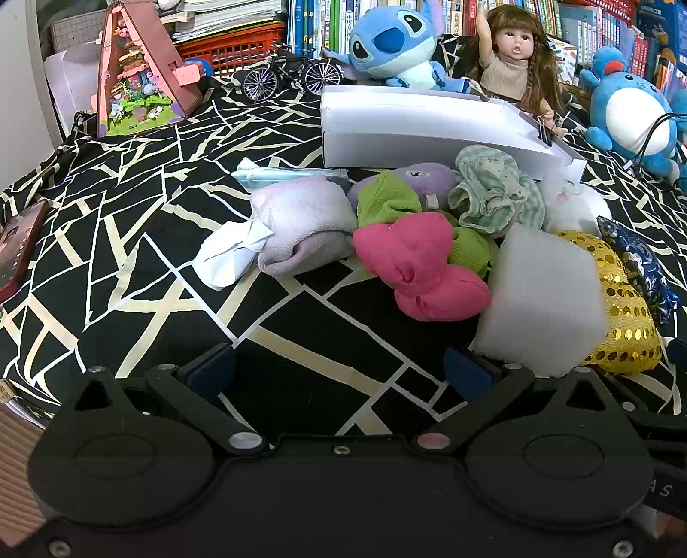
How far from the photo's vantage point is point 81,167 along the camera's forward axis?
1.128ft

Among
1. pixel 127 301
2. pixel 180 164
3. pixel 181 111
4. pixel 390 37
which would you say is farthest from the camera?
pixel 181 111

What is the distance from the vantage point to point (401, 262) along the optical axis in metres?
0.135

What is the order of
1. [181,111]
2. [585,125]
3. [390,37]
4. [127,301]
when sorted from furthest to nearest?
[585,125]
[181,111]
[390,37]
[127,301]

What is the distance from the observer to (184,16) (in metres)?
0.381

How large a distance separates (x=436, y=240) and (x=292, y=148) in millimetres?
249

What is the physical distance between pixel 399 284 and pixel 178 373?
10.0 cm

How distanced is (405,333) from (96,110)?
64.9cm

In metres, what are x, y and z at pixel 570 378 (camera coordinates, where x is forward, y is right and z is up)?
(0.070, 0.065, -0.031)

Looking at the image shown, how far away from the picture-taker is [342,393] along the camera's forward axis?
0.142 m

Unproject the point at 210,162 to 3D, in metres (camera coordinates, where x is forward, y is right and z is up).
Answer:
(0.307, -0.139, 0.114)

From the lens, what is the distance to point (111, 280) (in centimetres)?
18.7

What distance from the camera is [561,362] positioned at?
0.124 metres

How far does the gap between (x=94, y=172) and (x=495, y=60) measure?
0.658 m

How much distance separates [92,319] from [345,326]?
0.166m

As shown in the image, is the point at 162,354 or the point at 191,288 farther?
the point at 191,288

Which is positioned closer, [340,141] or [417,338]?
[417,338]

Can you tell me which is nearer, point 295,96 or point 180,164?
point 180,164

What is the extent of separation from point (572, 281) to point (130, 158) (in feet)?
1.549

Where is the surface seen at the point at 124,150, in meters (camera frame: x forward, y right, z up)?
(0.365, -0.317, 0.175)

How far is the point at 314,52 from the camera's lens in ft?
1.639

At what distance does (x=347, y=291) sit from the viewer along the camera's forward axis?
0.614 ft

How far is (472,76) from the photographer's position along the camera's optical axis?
1.597 ft
